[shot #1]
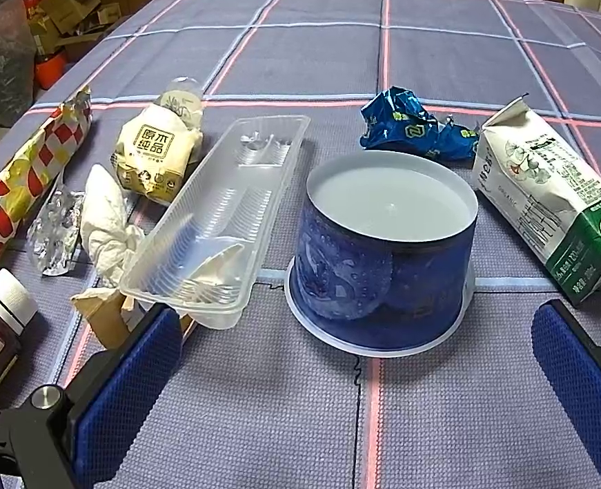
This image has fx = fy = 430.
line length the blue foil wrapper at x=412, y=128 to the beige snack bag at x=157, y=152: 6.1 inches
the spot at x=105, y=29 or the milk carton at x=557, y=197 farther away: The spot at x=105, y=29
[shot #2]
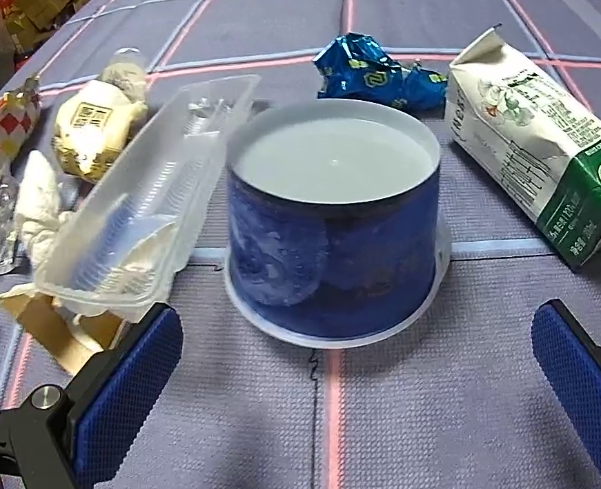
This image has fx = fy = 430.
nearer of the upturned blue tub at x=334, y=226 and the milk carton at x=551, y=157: The upturned blue tub
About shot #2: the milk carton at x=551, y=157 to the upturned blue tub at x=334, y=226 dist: 3.8 inches
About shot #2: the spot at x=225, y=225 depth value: 7.8 inches
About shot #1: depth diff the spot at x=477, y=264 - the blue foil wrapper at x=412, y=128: -1.4 inches
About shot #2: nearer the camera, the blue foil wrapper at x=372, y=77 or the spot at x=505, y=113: The spot at x=505, y=113
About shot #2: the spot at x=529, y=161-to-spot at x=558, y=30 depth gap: 5.0 inches
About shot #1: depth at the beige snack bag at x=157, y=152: 9.5 inches
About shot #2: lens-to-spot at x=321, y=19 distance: 12.5 inches
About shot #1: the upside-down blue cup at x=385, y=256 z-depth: 5.6 inches
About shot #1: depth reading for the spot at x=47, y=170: 10.2 inches
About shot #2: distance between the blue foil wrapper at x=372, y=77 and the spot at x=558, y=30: 8.4 inches
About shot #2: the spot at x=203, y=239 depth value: 7.7 inches
